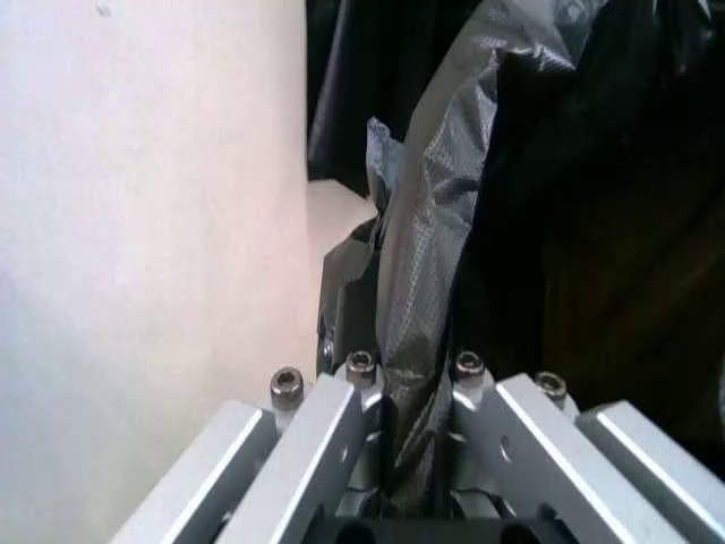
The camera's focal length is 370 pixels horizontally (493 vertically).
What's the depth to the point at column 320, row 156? 31.1 cm
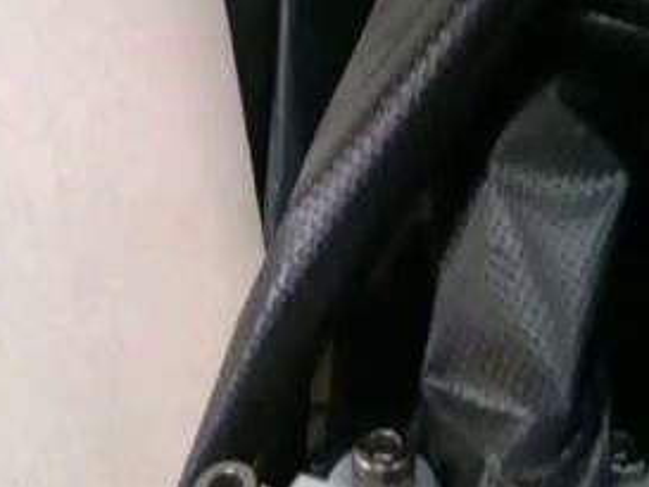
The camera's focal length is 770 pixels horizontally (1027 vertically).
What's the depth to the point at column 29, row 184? 35.4 cm
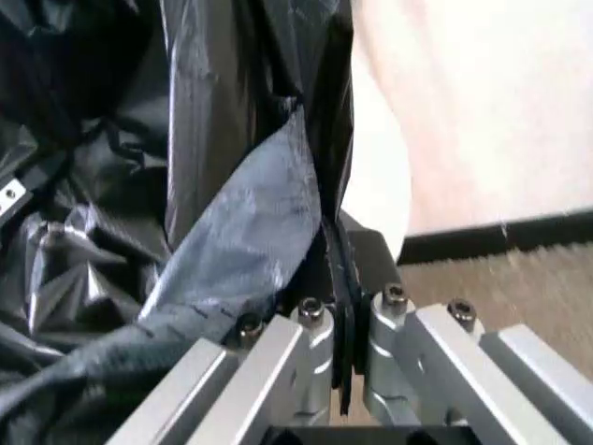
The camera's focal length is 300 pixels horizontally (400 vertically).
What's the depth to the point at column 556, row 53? 34.0 cm
